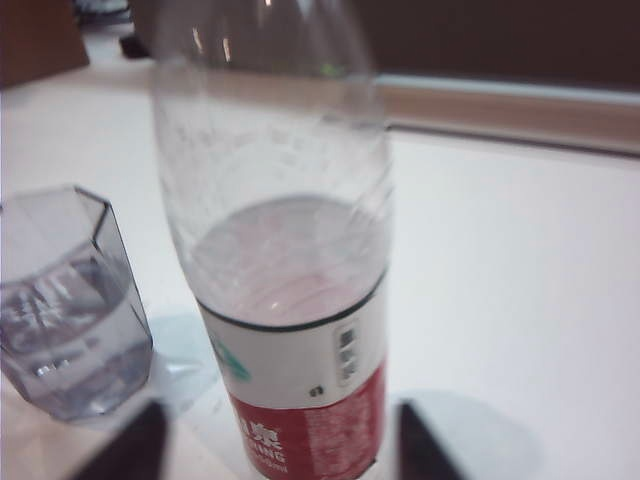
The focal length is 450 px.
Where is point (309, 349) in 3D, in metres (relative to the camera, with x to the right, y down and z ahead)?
(-0.004, 0.031, 0.125)

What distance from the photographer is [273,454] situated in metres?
0.162

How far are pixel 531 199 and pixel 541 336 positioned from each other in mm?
151

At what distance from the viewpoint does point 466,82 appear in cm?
60.7

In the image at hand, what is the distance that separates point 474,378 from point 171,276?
0.224m

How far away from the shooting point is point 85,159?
523 mm

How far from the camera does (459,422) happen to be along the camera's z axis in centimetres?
23.1

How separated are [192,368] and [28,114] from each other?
0.590 m

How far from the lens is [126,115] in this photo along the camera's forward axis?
24.65 inches

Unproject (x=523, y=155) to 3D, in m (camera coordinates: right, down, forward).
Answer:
(0.191, -0.080, 0.441)

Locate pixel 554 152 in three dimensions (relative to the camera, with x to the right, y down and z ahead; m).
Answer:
(0.220, -0.083, 0.439)

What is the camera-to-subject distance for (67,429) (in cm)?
24.7

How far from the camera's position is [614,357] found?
0.253 metres

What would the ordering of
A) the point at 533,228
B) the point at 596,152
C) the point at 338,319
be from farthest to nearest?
the point at 596,152
the point at 533,228
the point at 338,319

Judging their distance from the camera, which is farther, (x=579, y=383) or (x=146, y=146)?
(x=146, y=146)

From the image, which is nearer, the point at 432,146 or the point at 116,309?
the point at 116,309

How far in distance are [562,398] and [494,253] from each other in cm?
11.9

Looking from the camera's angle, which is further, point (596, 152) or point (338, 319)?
point (596, 152)

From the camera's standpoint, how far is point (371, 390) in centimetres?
15.6

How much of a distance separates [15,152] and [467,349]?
0.575m

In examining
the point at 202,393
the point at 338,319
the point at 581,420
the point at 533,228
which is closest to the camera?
the point at 338,319

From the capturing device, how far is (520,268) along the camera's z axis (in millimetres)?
316

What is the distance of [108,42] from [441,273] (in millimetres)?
989
